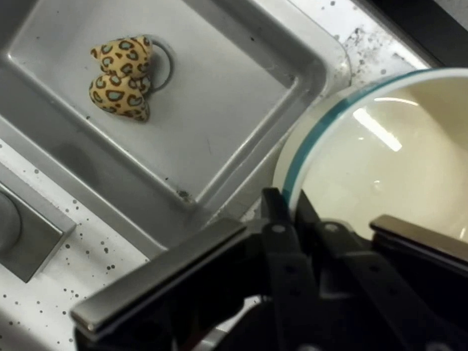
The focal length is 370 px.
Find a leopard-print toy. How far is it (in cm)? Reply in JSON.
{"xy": [122, 79], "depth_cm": 28.7}
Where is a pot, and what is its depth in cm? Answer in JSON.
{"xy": [411, 167], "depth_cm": 20.3}
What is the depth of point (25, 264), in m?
0.262
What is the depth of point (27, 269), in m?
0.263
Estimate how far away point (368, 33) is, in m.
0.228
